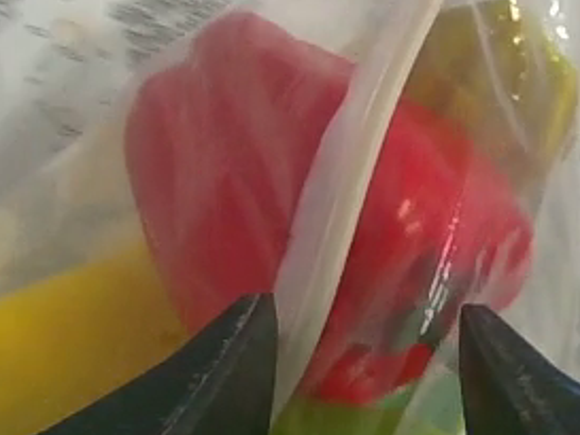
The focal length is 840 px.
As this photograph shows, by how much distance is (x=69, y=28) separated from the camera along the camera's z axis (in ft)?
0.863

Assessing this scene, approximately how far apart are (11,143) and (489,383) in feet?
0.609

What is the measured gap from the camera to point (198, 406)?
0.094 metres

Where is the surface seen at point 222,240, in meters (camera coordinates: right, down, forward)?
(-0.013, 0.005, 0.168)

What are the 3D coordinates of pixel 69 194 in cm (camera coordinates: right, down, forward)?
(-6.3, -0.7, 24.7)

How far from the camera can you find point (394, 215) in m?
0.153

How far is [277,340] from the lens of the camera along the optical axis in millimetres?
147

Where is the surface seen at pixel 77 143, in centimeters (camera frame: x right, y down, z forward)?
(-6.3, -2.2, 25.8)

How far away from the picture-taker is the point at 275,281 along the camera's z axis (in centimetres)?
15.5

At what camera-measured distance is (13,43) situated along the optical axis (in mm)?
253

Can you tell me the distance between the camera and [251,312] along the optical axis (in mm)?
134

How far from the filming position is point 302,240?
0.151 meters

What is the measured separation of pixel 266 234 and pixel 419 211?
0.029m

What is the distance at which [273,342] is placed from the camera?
144mm

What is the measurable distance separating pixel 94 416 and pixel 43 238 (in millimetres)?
157
